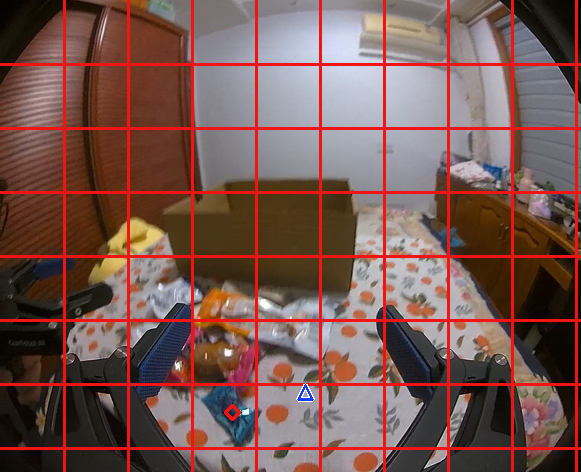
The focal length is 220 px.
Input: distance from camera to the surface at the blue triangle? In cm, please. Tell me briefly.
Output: 17.7 cm.
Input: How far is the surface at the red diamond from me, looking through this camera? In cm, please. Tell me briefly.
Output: 14.4 cm or so.
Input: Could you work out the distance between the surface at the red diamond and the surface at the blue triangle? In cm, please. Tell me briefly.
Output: Roughly 7.2 cm.
